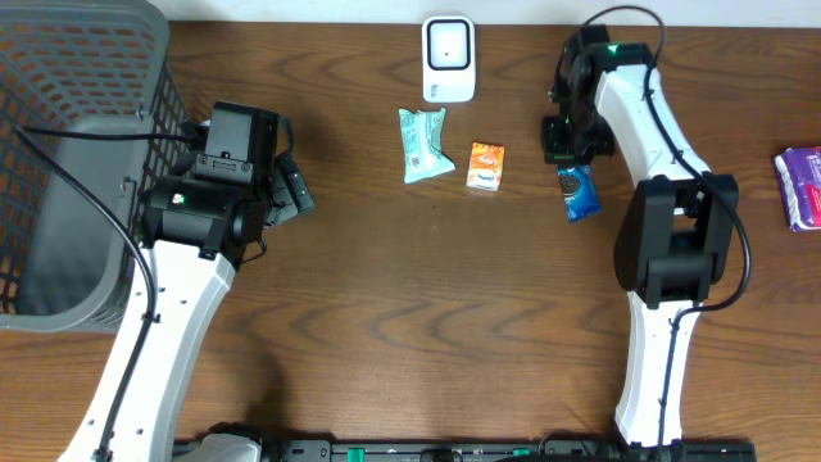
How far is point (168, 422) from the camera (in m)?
0.423
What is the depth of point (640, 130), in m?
0.610
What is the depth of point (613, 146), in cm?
85.1
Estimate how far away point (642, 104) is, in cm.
62.9
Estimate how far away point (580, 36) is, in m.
0.774
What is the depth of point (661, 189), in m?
0.552
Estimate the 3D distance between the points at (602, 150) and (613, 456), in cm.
41.5
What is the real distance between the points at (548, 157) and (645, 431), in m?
0.391
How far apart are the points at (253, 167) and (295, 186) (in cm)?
12.8
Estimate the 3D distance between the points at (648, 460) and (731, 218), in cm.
30.3
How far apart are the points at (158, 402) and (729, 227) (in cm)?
51.8
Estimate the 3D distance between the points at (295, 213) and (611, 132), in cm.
49.0
